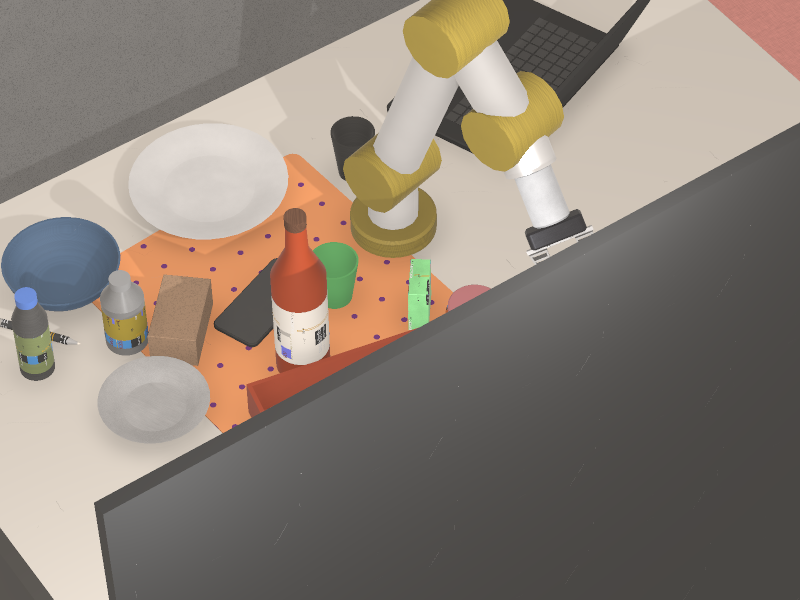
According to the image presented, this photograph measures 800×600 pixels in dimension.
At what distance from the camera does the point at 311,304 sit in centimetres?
376.0

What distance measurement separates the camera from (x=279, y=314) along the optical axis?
149.04 inches

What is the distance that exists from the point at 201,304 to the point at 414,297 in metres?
0.30

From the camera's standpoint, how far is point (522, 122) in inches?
147.36

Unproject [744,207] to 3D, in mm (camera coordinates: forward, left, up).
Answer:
(3477, -429, 115)

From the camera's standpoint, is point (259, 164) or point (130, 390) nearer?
point (130, 390)

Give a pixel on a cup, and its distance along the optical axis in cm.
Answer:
(338, 272), 398.3 cm

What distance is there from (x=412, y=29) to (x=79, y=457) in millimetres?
743

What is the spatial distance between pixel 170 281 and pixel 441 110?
1.536 feet

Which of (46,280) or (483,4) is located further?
(46,280)

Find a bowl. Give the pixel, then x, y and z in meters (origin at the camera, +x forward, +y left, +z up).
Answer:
(61, 262), at (4.026, 0.488, 0.054)

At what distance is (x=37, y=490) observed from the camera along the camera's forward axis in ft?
12.35

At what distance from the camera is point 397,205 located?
13.065 ft

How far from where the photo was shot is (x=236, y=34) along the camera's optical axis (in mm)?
4337

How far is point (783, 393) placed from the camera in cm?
386.0

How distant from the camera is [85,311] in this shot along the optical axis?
397.4 cm

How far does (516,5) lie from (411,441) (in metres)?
1.19

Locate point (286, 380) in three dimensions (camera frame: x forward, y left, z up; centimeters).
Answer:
(382.1, 15.5, -11.0)

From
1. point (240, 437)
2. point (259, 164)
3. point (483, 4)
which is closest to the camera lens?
point (240, 437)
